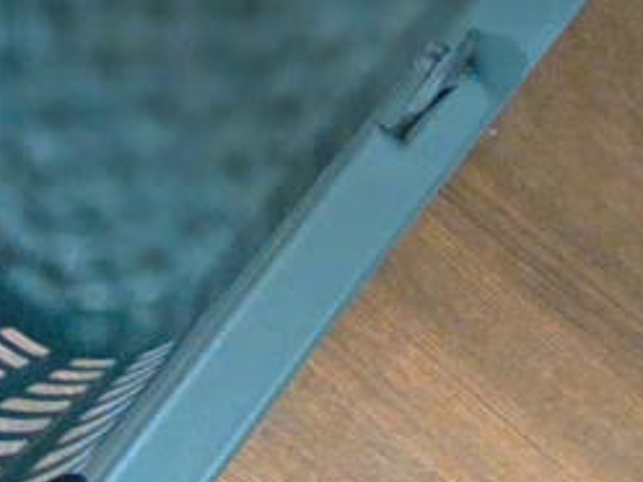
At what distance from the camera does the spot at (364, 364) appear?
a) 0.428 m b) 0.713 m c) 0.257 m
a) 0.428 m
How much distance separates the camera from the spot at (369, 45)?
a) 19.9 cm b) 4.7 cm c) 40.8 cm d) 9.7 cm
c) 40.8 cm
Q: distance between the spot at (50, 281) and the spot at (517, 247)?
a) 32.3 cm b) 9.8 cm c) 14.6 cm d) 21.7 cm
d) 21.7 cm
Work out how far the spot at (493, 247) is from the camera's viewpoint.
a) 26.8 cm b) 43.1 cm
b) 43.1 cm
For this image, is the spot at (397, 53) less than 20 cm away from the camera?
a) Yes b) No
b) No
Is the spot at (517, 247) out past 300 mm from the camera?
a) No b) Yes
b) Yes
